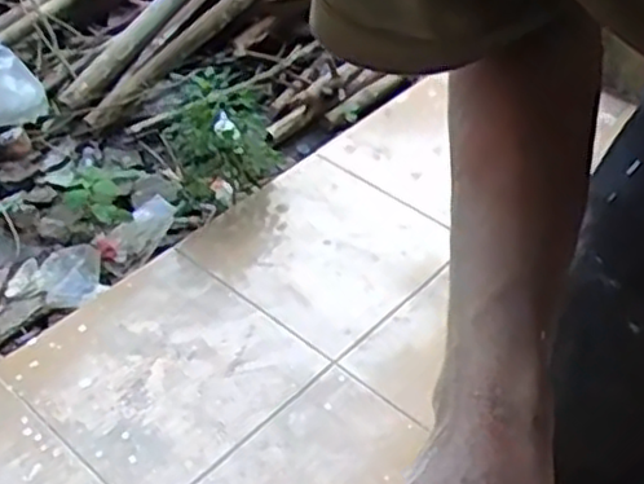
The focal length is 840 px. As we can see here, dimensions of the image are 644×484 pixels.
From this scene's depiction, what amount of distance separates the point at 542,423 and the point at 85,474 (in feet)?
3.263

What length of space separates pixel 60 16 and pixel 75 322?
0.920 m

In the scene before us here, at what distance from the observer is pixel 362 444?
4.098ft

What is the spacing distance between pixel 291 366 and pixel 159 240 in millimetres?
403

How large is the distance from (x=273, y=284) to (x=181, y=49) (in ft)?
2.227

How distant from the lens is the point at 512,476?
33.0 centimetres

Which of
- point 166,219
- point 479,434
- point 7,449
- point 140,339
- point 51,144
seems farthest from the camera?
point 51,144

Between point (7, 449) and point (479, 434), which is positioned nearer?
point (479, 434)

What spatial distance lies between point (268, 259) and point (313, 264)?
0.278 ft

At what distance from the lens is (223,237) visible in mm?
1635

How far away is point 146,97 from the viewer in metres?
1.847

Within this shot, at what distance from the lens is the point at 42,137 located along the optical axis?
5.828 feet

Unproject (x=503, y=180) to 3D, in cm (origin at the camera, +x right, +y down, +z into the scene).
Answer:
(8.3, -2.8, 39.6)

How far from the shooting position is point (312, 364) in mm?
1374

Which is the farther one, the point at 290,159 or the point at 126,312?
the point at 290,159

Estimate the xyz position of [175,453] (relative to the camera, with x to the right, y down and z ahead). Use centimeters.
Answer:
(-21.8, 31.4, 123.6)

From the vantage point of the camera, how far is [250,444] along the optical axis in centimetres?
125.9

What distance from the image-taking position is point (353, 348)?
1398 millimetres

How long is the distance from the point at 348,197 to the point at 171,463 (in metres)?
0.681

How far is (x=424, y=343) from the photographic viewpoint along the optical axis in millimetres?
1400

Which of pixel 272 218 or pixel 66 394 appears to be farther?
pixel 272 218

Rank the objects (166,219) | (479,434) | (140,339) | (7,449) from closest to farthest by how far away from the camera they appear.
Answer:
1. (479,434)
2. (7,449)
3. (140,339)
4. (166,219)

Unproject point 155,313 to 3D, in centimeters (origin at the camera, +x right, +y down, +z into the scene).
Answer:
(-28.7, 12.4, 143.6)
